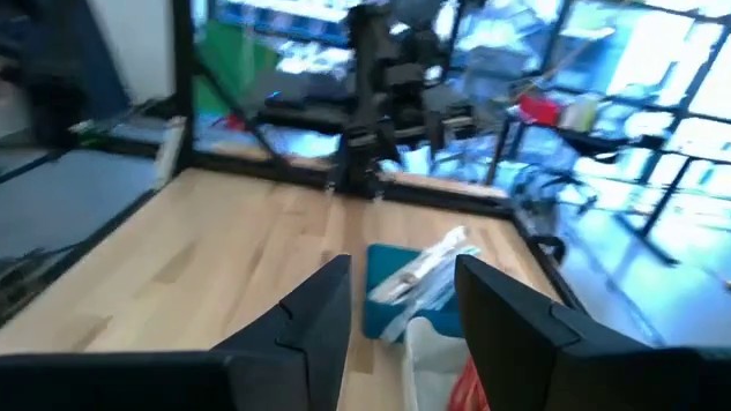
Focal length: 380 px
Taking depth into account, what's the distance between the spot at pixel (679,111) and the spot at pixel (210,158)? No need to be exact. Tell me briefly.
roughly 4.6 meters
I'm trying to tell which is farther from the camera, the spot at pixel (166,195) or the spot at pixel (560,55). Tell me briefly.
The spot at pixel (560,55) is further away.
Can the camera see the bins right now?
yes
